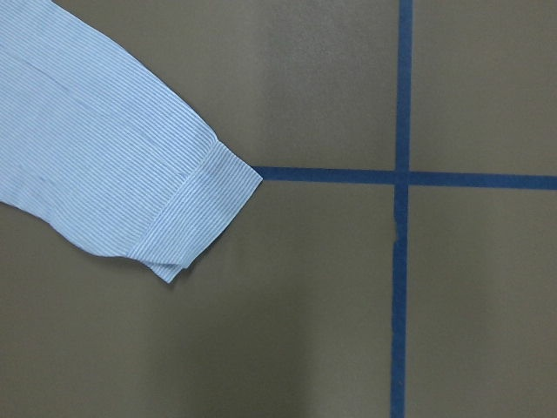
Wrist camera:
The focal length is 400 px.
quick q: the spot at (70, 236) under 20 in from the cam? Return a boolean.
True
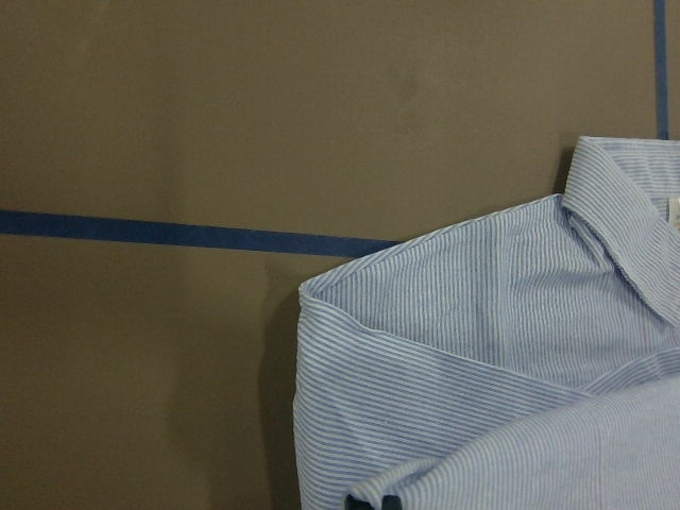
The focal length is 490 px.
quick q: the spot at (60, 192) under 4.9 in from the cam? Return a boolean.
False
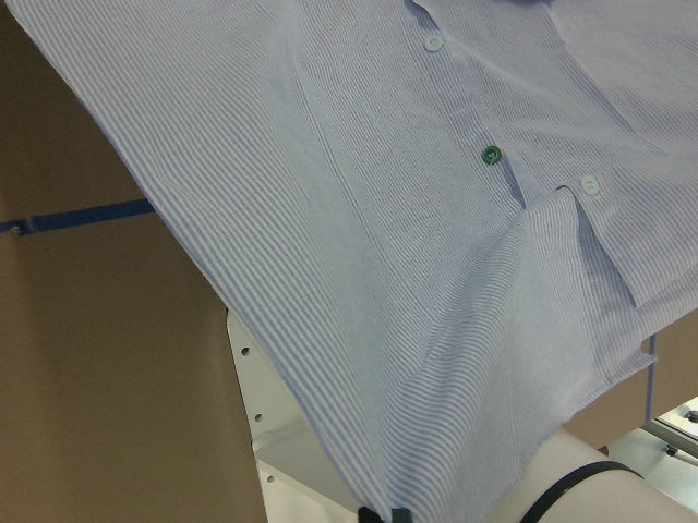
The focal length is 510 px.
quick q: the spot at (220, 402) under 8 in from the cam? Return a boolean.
False
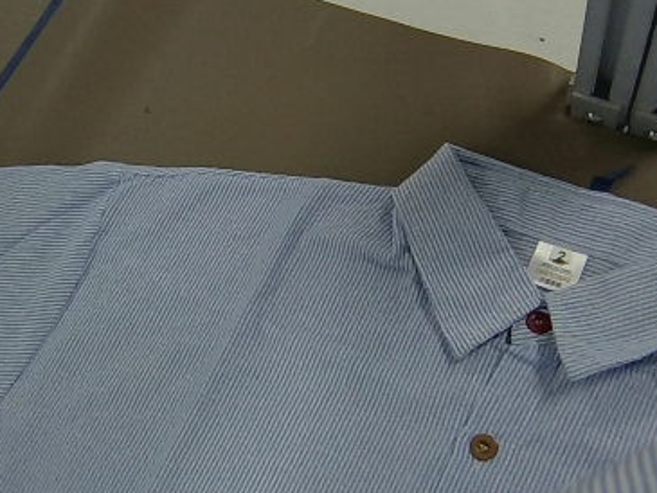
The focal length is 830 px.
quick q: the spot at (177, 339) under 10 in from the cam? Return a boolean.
False
